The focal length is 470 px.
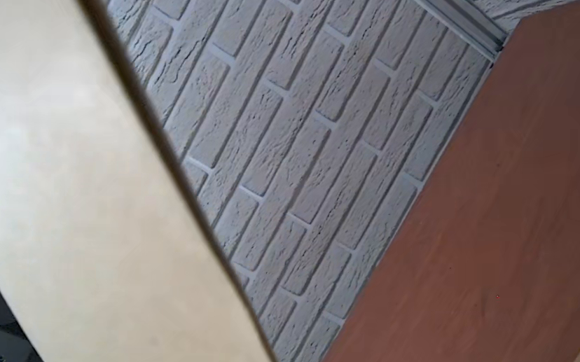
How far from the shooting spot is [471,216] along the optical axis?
56.2 centimetres

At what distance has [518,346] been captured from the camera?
39.3 cm

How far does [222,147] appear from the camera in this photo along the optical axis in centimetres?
76.3

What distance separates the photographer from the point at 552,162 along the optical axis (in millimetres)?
477

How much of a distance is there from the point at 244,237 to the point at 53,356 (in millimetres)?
641

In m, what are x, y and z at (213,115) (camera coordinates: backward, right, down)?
(-0.758, -0.118, -0.091)

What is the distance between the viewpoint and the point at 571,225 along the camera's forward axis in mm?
409

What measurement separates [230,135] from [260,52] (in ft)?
0.424

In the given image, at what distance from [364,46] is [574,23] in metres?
0.303

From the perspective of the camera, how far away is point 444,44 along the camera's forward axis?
2.581 feet

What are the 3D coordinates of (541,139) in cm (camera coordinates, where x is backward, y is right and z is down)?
(-51.2, 28.0, -4.2)

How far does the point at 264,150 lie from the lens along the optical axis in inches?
30.34

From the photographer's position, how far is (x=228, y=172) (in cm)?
76.8

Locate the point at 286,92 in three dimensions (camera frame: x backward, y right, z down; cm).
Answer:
(-76.7, -0.4, -12.8)

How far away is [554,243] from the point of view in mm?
416

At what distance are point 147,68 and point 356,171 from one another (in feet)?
1.169
